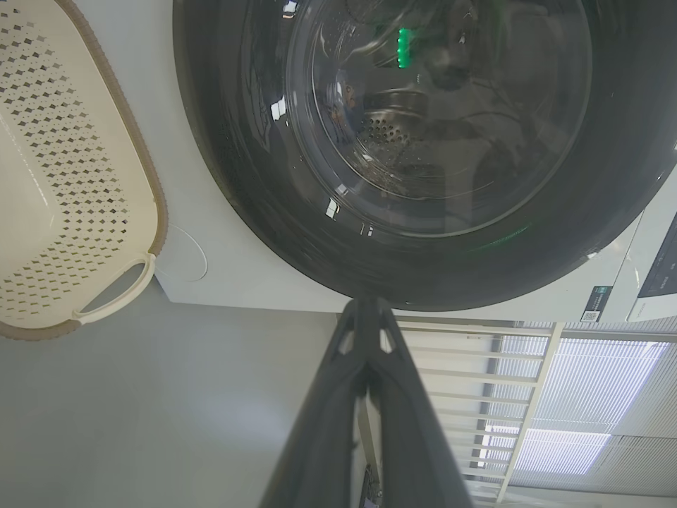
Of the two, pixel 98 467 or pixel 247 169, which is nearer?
pixel 247 169

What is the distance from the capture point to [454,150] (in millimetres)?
361

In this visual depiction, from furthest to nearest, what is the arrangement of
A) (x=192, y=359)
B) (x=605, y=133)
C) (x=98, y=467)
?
(x=192, y=359), (x=98, y=467), (x=605, y=133)

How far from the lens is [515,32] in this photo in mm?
291

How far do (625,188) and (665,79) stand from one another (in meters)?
0.096

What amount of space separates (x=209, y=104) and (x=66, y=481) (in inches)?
19.14

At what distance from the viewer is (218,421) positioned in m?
0.765

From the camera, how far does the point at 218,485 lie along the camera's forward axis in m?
0.761

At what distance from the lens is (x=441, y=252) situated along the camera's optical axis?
15.31 inches

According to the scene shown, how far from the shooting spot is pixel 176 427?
641 mm

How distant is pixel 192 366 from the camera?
68.2 cm

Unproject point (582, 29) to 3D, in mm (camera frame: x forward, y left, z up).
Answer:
(259, -207, 192)

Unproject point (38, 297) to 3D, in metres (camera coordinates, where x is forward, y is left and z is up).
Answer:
(0.368, 0.303, -0.044)

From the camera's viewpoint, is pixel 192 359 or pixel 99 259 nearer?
pixel 99 259

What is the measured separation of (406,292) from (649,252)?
0.290 metres

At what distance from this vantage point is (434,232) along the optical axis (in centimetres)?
39.3

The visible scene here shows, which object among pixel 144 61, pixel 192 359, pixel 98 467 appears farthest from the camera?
pixel 192 359

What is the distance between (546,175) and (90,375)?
24.03 inches

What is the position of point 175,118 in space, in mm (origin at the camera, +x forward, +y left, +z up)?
(394, 180, 151)

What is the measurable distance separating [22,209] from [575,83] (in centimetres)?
59.6

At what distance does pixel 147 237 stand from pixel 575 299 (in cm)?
53.9

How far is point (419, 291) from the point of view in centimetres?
40.9
